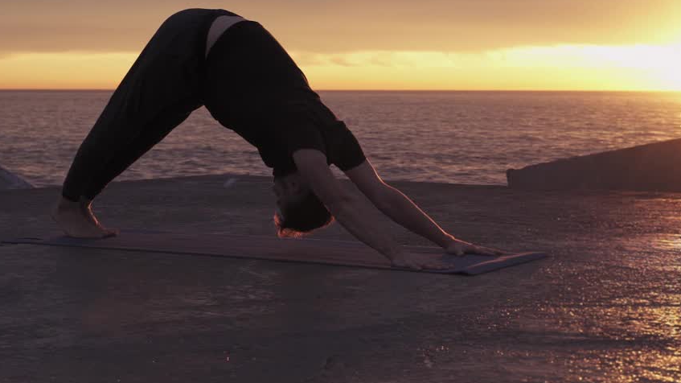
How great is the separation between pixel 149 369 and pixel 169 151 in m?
38.3

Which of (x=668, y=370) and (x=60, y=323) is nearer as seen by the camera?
(x=668, y=370)

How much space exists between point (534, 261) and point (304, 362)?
2.59m

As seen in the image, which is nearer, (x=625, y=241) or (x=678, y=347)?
(x=678, y=347)

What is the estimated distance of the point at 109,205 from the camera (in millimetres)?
9331

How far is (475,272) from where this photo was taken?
5.29m

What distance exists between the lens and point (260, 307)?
4531 mm

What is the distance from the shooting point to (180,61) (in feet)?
19.6

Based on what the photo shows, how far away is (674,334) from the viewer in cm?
383

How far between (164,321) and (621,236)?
373 cm

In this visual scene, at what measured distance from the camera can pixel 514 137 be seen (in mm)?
57998

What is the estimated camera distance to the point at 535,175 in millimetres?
11696

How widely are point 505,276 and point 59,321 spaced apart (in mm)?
2300

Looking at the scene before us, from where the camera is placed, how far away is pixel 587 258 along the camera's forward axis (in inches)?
230

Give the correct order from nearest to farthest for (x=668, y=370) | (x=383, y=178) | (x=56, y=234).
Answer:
(x=668, y=370) < (x=56, y=234) < (x=383, y=178)

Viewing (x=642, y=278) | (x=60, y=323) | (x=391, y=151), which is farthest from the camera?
(x=391, y=151)

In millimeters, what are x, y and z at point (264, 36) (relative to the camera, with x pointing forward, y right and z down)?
(5981, -456, -936)

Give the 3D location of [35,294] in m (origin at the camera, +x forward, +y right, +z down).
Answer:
(4.91, -1.50, 0.51)

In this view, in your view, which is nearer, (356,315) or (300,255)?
(356,315)

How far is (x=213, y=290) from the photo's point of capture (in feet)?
16.3

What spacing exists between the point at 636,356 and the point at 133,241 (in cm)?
402

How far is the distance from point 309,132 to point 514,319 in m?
1.79

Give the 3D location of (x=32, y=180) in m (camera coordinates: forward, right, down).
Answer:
(28.28, -8.73, -0.31)
